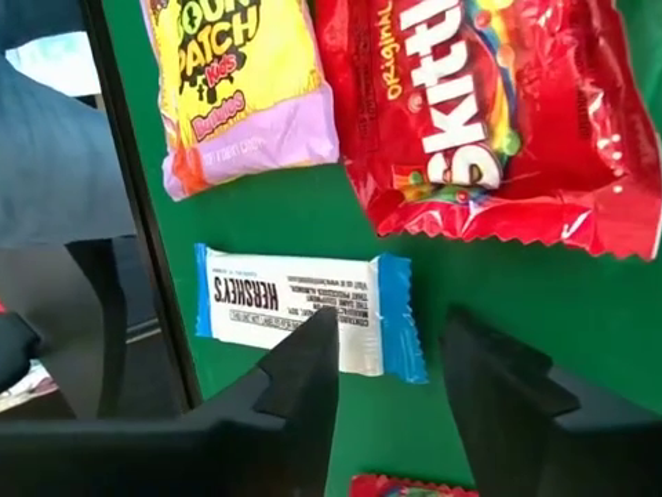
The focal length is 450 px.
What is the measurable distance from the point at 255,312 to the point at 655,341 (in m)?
0.11

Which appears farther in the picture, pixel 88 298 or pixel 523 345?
pixel 88 298

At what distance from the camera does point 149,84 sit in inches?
6.57

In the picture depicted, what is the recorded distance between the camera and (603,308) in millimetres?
85

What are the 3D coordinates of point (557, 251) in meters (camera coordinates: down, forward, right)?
(0.001, 0.088, 0.046)

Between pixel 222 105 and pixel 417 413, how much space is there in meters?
0.10

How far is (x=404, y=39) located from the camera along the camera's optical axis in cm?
9.3

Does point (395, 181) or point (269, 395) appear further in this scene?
point (395, 181)

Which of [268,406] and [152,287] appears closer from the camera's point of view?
[268,406]

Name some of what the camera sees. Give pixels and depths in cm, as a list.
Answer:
- blue-and-white packet [298, 307]: 13.3 cm
- red packet [498, 124]: 8.3 cm

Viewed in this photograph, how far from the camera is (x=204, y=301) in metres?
0.16

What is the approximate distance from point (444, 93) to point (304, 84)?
38 mm

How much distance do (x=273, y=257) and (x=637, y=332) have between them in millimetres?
95

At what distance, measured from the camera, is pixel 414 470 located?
0.400 feet

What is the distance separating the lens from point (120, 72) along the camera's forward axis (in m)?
0.18

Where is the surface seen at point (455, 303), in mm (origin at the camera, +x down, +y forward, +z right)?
(13, 105, 30)

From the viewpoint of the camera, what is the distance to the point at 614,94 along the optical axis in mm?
72

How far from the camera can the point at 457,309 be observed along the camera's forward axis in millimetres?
99
